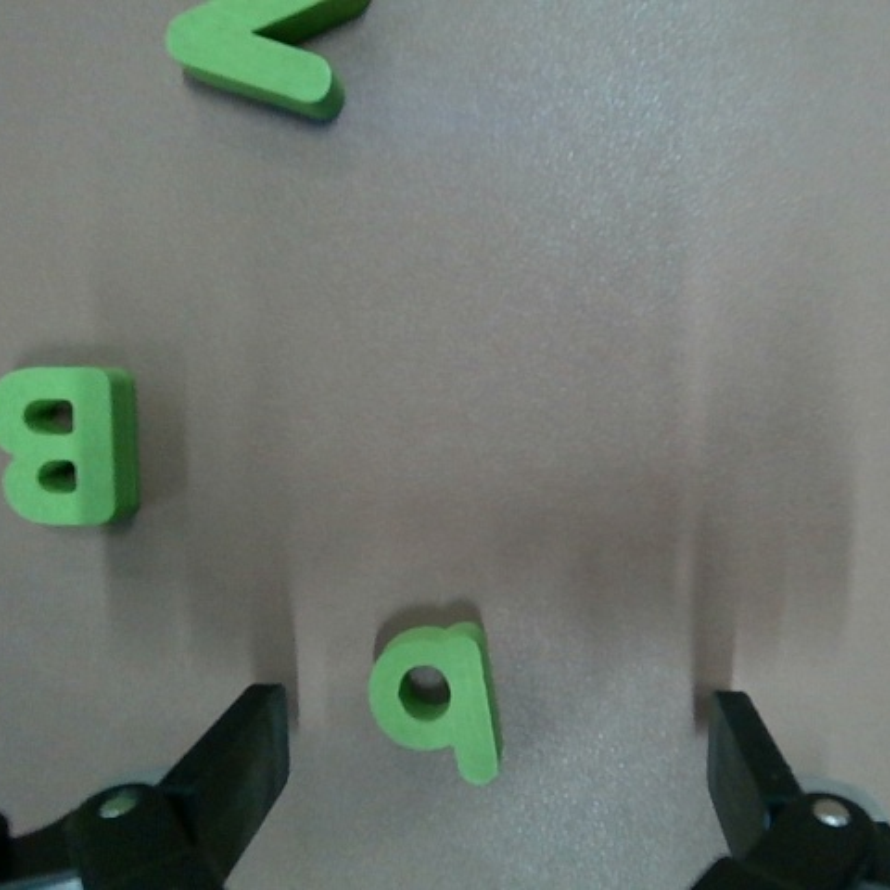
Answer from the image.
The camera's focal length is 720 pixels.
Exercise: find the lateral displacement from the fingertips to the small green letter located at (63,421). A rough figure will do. 9 centimetres left, approximately.
